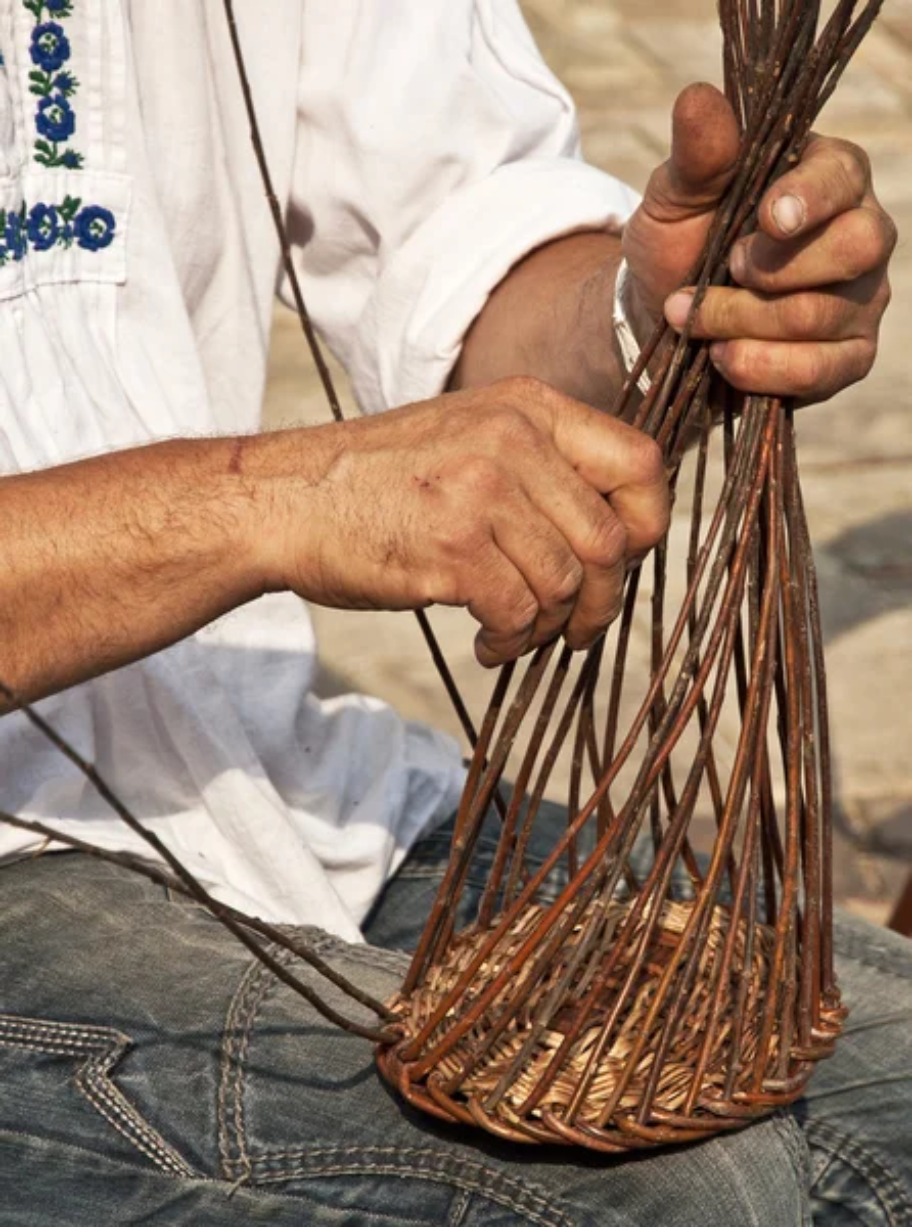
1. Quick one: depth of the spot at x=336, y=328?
128.4 centimeters
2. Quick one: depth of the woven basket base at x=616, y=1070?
91.8 centimeters
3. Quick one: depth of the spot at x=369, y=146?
120.3 centimeters
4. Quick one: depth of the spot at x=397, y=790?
117.7 centimeters
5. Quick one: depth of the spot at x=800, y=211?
90.3 centimeters
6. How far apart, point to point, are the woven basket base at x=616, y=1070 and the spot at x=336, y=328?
48.0 centimeters
